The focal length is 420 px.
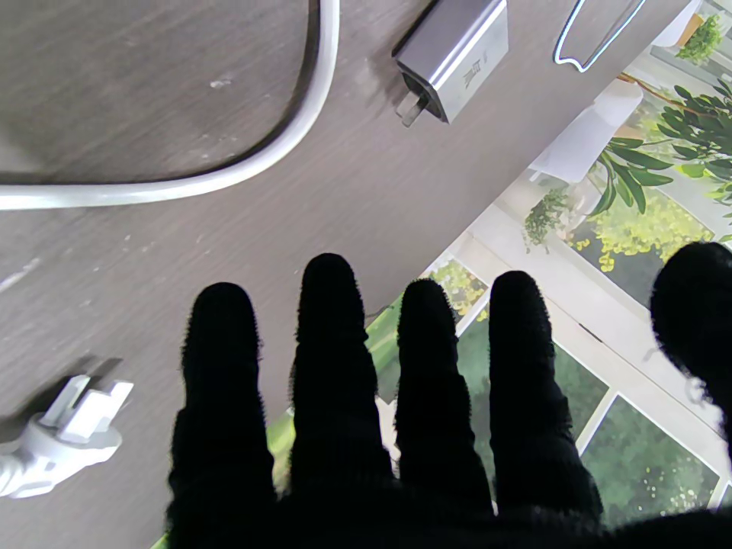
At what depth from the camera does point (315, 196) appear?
0.23 m

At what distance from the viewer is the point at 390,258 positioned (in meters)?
0.41

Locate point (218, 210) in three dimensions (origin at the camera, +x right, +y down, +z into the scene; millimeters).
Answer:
(-63, -28, 186)

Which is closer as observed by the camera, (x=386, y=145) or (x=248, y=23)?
(x=248, y=23)

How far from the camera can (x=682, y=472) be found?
0.50 metres

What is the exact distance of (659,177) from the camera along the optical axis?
65.5cm

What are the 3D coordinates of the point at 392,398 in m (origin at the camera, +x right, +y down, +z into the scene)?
(0.034, 0.151, 0.510)

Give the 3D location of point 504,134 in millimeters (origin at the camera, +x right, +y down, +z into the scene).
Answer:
(147, -148, 427)

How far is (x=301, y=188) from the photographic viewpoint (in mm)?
221

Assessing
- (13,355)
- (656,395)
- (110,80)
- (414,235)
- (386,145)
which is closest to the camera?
(110,80)

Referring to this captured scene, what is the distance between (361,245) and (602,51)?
1.426 feet

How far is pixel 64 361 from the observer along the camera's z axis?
0.18m

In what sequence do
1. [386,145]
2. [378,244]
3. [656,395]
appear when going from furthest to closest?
[656,395] > [378,244] > [386,145]

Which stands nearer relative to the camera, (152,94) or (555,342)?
(152,94)

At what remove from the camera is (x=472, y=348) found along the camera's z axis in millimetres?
538

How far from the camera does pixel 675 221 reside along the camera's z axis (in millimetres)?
629

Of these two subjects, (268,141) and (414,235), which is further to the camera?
(414,235)

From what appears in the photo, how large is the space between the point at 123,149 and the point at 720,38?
113.9 cm

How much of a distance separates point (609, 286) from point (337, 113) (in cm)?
54.4

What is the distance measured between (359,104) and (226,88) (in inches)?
3.07

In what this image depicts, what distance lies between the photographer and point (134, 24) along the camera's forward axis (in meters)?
0.11

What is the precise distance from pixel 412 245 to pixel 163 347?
0.917 ft

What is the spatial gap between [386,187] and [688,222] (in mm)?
613
